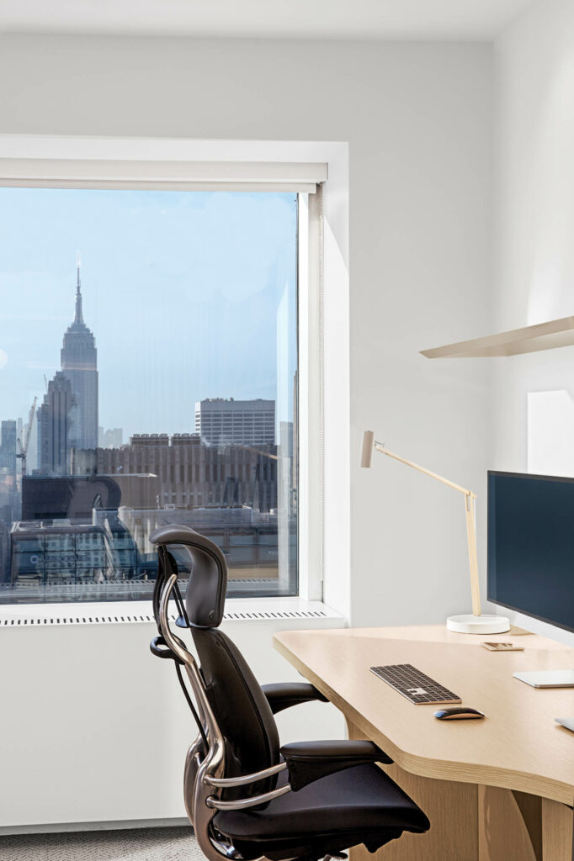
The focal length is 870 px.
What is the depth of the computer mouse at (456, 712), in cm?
188.7
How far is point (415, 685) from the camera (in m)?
2.129
